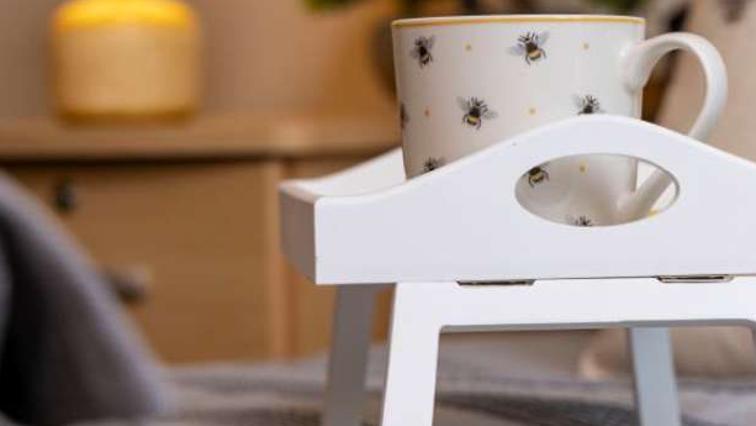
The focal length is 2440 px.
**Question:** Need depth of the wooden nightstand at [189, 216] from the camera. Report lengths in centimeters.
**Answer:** Approximately 199.4 cm.

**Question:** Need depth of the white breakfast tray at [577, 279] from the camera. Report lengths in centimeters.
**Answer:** Approximately 102.7 cm.

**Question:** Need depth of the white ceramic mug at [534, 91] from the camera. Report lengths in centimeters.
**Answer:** Approximately 105.7 cm.

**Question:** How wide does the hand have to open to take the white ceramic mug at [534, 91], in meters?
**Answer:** Approximately 0.082 m.

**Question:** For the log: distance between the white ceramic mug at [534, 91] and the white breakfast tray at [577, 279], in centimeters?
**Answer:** Approximately 8.6 cm.

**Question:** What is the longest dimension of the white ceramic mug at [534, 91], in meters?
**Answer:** Approximately 0.138 m.

